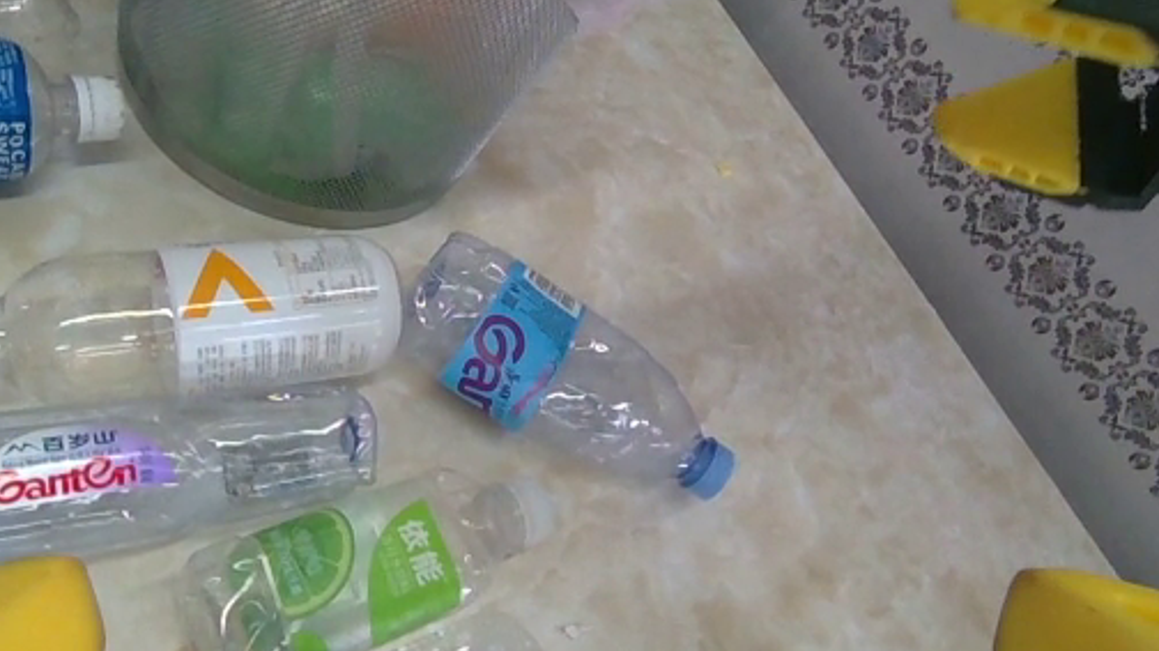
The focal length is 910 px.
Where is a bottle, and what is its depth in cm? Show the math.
Position in the image: (83, 484)
Endpoints: (115, 406), (125, 549)
Span in the image = sqrt((125 - 115)**2 + (549 - 406)**2) = 143 px
Physical span ~ 5.5 cm
Distance = focal length * physical span / span in the image = 910 * 5.5 / 143 = 35.0 cm
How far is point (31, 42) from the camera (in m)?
0.43
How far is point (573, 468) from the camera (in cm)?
48.8
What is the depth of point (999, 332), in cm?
73.6
